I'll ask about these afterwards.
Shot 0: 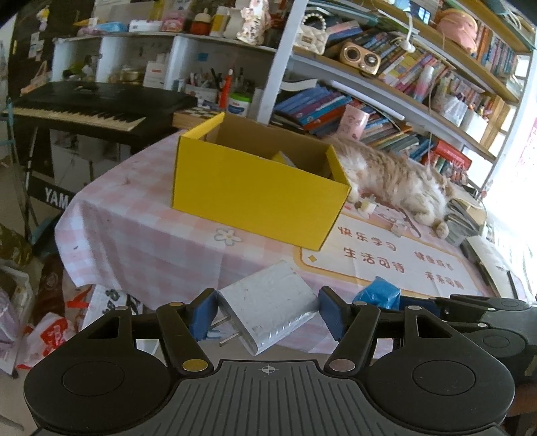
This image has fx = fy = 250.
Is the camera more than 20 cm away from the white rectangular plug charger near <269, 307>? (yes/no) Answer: no
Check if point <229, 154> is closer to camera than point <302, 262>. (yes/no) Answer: yes
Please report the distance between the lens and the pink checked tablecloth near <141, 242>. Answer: 33.8 cm
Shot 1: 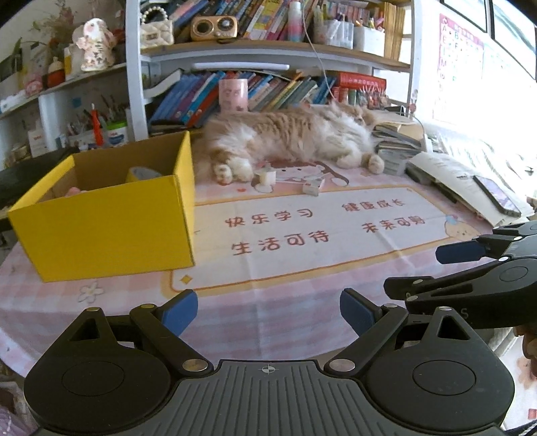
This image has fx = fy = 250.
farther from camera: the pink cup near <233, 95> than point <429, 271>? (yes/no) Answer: yes
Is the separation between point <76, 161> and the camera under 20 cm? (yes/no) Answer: no
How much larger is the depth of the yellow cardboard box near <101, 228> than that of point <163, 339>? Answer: 15.6 cm
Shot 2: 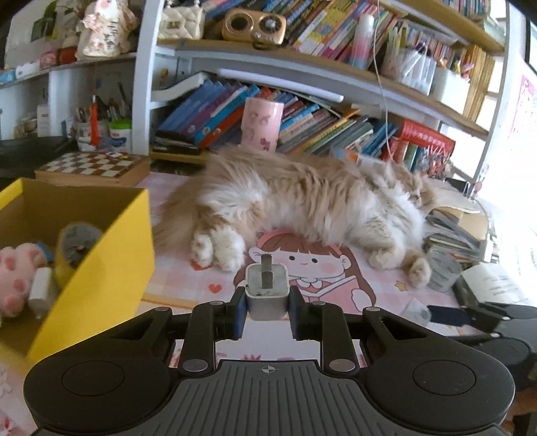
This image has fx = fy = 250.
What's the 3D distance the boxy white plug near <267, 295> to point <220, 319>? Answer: 3.1 cm
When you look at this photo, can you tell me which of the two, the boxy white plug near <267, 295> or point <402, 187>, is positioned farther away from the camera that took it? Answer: point <402, 187>
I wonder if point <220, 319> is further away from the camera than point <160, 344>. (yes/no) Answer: yes
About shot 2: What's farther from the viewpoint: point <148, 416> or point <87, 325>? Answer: point <87, 325>
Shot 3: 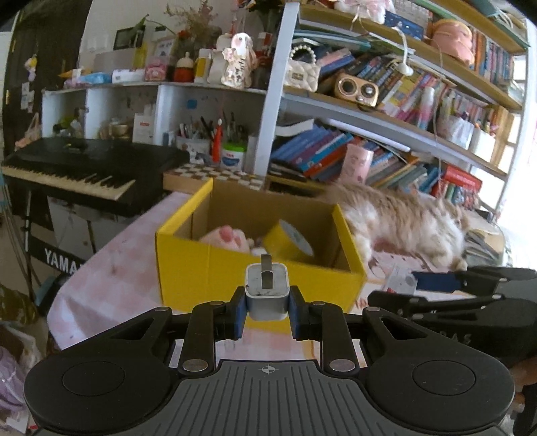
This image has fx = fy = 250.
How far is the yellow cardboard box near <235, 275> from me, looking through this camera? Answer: 26.6 cm
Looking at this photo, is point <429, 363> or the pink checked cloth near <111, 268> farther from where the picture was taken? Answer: the pink checked cloth near <111, 268>
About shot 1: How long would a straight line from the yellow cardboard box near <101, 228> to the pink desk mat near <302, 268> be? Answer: 23.4 cm
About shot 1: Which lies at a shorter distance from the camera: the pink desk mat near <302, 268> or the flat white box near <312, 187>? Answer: the pink desk mat
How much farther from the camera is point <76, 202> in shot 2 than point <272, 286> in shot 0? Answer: 10.6 cm
